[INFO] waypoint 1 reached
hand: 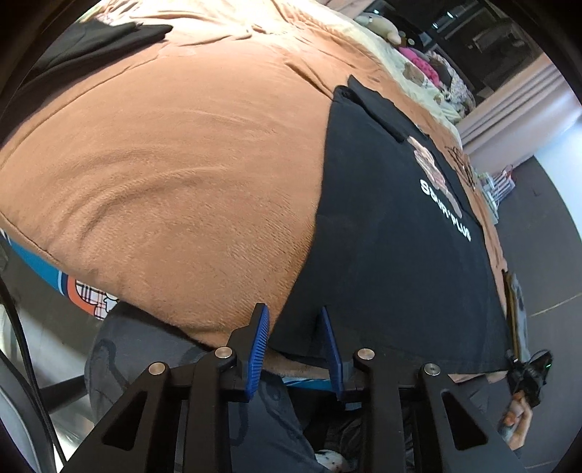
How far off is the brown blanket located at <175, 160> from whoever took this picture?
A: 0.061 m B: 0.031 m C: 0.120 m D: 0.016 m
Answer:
C: 0.120 m
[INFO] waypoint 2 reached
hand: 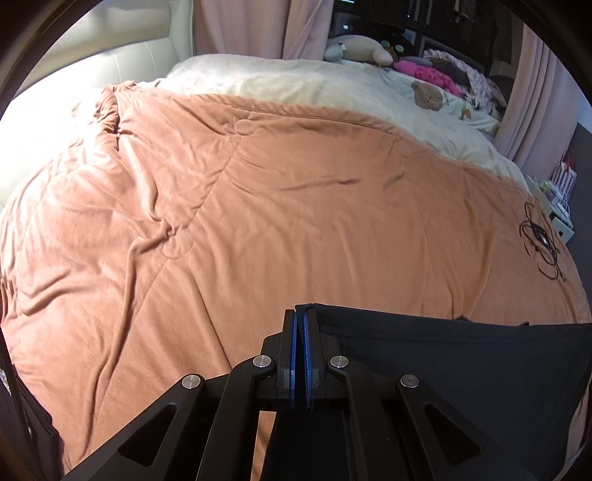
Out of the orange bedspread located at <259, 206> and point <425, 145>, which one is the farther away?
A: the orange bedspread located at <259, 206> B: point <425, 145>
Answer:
B: point <425, 145>
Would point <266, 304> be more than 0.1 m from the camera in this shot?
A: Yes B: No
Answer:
A: Yes
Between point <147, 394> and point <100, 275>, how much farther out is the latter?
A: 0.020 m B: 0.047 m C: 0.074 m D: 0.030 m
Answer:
C: 0.074 m
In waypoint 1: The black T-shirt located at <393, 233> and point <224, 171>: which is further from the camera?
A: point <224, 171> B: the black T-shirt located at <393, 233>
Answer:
B: the black T-shirt located at <393, 233>
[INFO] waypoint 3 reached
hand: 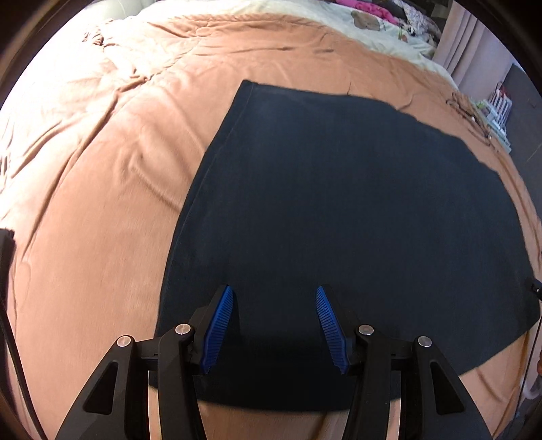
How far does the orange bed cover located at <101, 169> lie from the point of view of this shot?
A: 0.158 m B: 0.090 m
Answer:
A: 0.158 m
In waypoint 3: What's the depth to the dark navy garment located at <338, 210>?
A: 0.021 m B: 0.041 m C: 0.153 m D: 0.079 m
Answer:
C: 0.153 m
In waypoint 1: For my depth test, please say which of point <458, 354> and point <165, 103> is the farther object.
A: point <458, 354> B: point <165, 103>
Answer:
A: point <458, 354>
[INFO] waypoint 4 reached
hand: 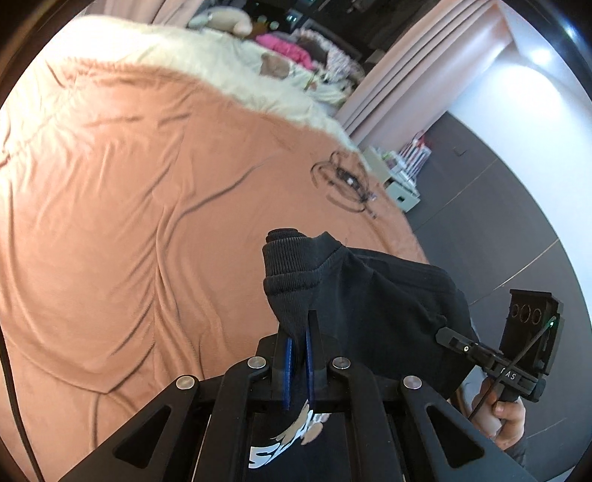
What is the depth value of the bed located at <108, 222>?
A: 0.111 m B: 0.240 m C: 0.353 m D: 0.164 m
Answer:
B: 0.240 m
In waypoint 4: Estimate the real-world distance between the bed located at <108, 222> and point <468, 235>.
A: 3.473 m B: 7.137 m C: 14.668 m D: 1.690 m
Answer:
D: 1.690 m
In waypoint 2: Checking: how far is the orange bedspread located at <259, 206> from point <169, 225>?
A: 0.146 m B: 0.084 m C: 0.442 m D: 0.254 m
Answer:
A: 0.146 m
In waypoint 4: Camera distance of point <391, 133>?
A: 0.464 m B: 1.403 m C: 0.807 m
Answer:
B: 1.403 m
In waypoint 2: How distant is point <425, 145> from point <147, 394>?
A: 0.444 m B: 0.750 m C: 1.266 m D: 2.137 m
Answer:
B: 0.750 m
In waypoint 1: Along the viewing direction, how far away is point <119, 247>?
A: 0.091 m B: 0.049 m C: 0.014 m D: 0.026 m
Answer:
A: 0.091 m
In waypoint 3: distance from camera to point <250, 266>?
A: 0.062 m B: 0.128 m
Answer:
B: 0.128 m
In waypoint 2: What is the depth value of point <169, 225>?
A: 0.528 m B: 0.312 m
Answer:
B: 0.312 m
